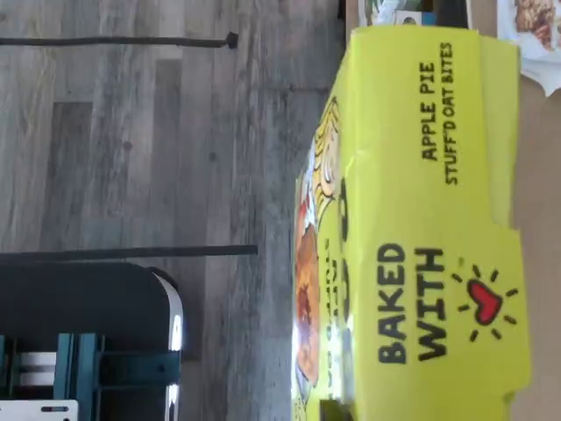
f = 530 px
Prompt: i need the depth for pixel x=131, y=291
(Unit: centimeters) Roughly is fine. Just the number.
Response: 69

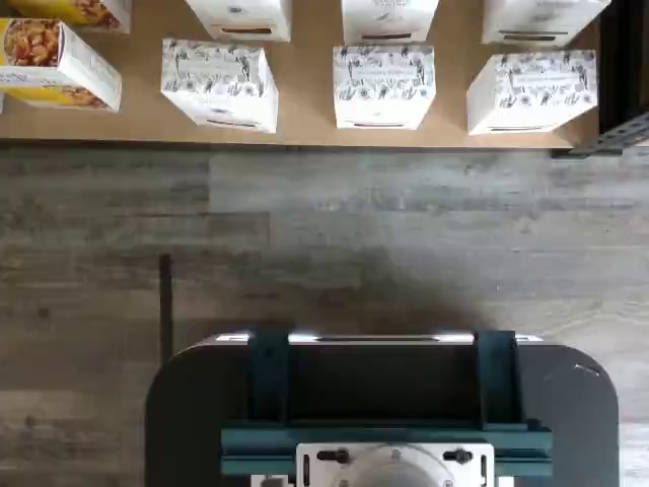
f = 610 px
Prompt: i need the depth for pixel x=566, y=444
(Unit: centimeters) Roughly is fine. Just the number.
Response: 64

